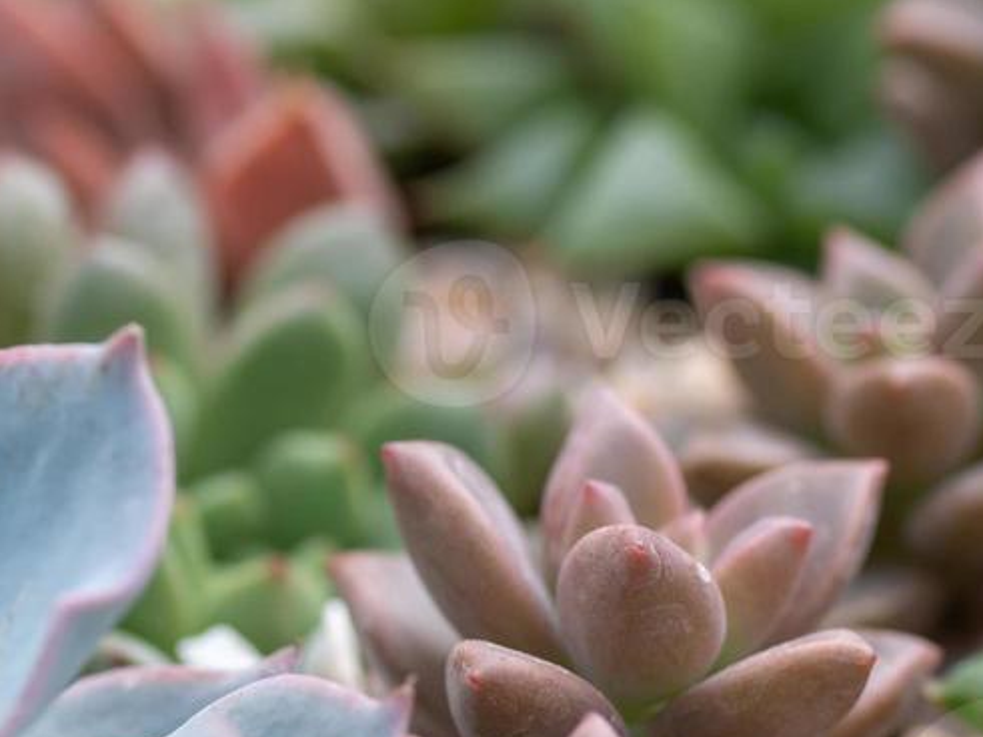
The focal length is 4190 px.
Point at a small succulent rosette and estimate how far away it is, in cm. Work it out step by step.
Position in the image: (631, 607)
Edges: (337, 573), (931, 649)
Apparent span = √((931 − 337)² + (649 − 573)²) = 599 px
Real span ≈ 4.0 cm
Depth = focal length × real span ÷ apparent span = 4190 × 4.0 ÷ 599 = 28.0 cm
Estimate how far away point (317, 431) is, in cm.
33.8
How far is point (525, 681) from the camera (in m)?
0.27
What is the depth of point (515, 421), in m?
0.34
